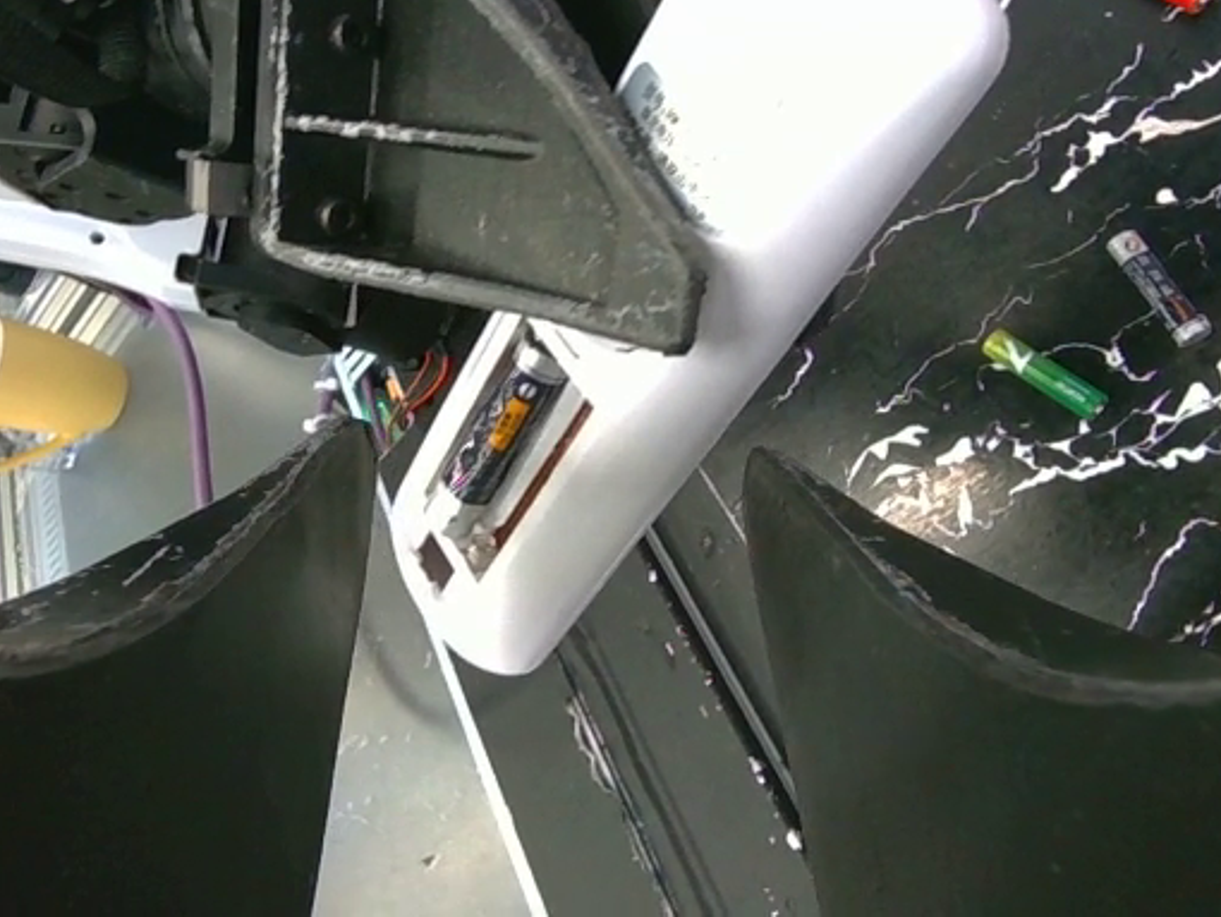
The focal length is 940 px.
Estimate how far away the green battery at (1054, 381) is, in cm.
30.2
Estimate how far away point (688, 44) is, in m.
0.123
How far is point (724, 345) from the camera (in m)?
0.127
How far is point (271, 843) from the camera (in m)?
0.100
